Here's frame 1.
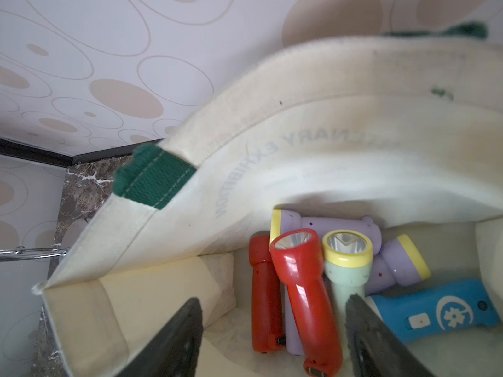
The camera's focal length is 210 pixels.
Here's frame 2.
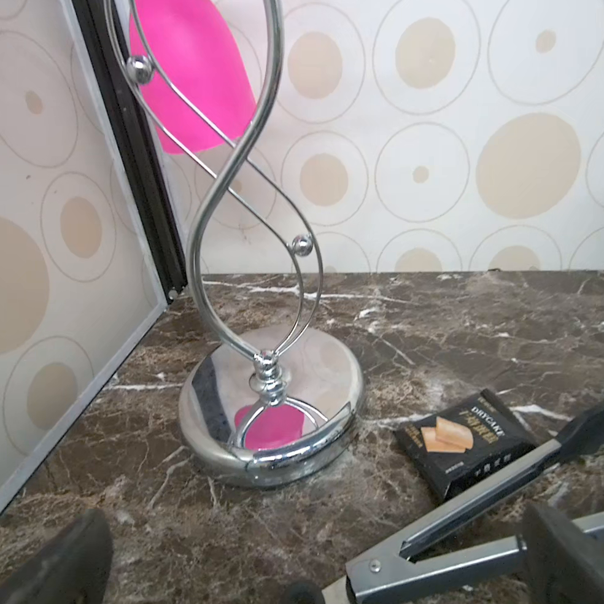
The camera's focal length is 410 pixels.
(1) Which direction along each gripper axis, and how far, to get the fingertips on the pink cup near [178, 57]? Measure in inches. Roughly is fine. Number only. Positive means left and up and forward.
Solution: [4, 4, 10]
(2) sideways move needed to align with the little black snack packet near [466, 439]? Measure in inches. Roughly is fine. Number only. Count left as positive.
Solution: -4
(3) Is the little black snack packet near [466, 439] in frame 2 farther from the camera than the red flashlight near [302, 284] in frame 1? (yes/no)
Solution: yes
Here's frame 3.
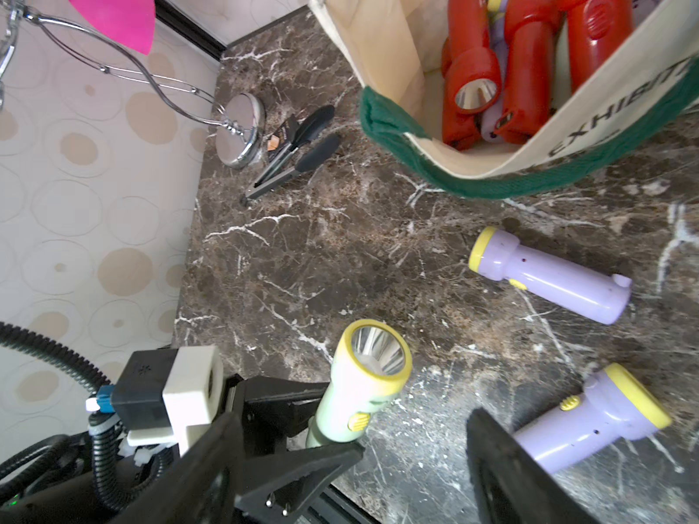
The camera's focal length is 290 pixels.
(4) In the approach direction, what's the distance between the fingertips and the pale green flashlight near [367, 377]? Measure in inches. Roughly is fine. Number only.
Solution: 2
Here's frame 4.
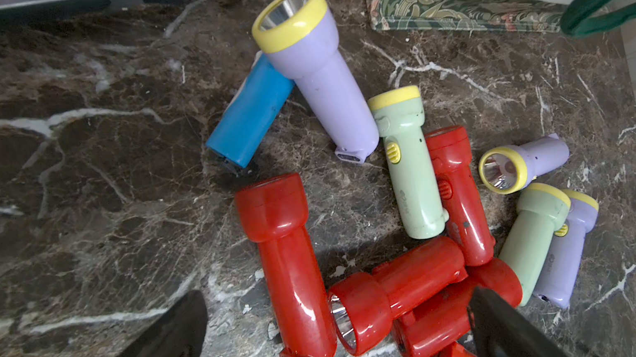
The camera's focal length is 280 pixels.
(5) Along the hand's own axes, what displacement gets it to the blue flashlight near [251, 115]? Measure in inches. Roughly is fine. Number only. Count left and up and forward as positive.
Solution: [2, 1, 4]
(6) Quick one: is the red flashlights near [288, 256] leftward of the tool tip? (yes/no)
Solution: yes
